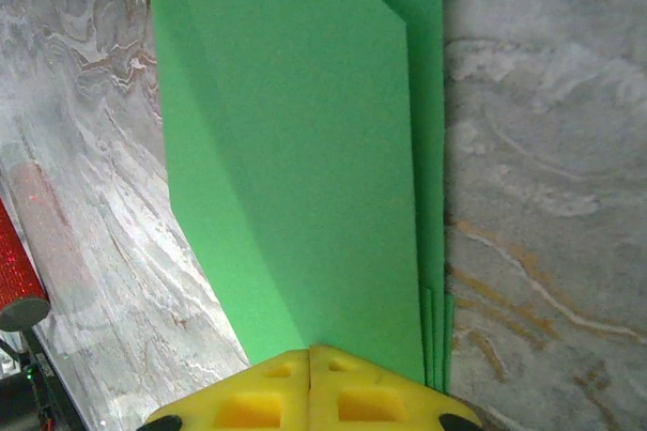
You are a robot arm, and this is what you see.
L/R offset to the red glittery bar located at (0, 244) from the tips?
Left by 10 inches

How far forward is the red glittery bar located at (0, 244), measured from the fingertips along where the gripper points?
10 inches

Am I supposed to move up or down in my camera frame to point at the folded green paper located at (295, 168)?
Up

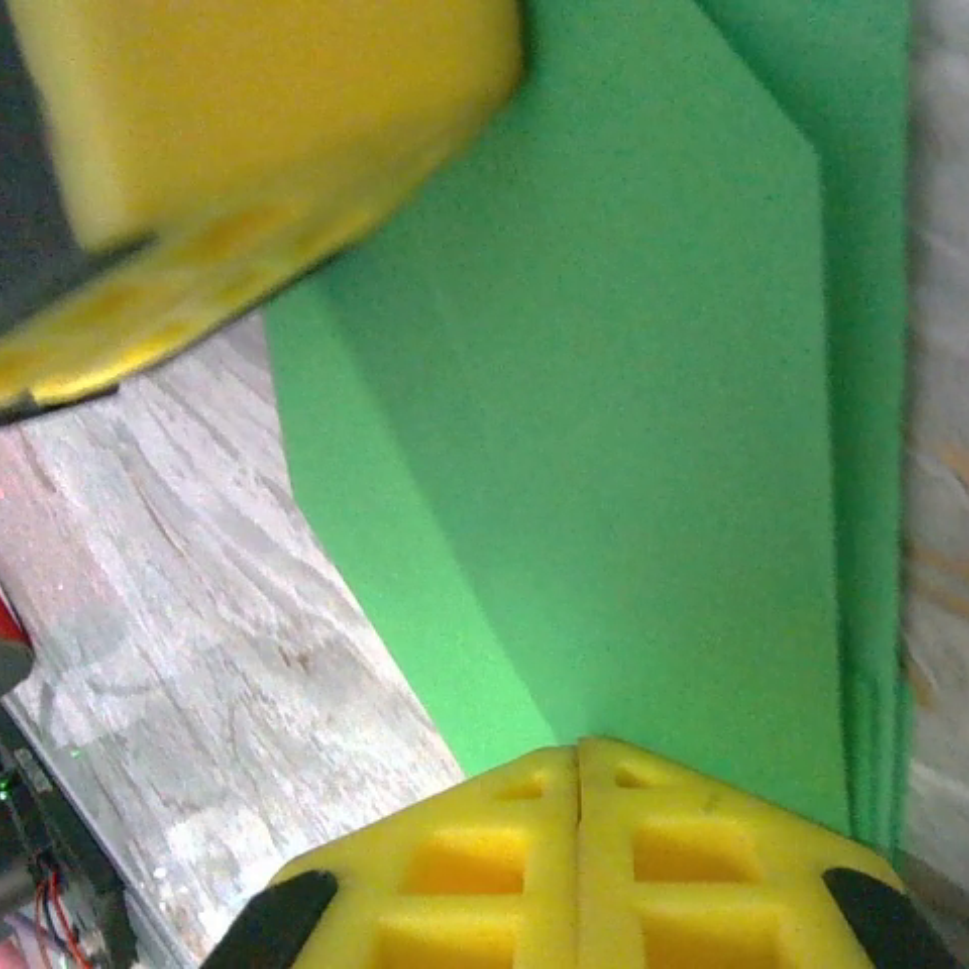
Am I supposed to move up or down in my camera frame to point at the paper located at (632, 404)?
Up

